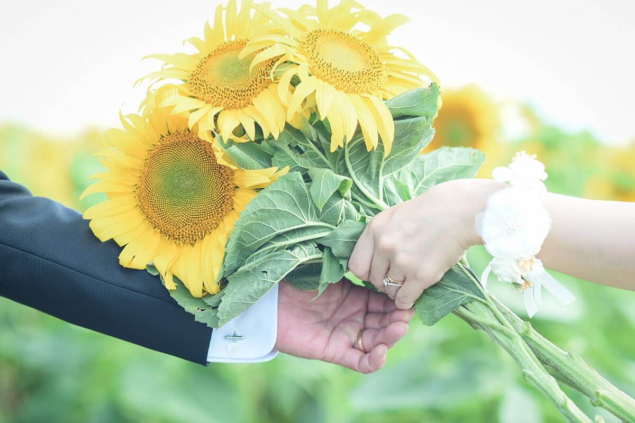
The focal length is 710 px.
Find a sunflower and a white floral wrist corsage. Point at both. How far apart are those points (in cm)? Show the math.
Sunflower: pixel (169, 198), depth ~ 63.1 cm
White floral wrist corsage: pixel (518, 231), depth ~ 54.3 cm
Gap in the image plane ~ 28.5 cm
Depth gap = 63.1 - 54.3 = 8.8 cm
Distance = sqrt(gap in the image plane**2 + depth gap**2) = sqrt(28.5**2 + 8.8**2) = 29.8 cm
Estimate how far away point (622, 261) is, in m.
0.53
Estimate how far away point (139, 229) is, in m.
0.64
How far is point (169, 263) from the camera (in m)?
0.62
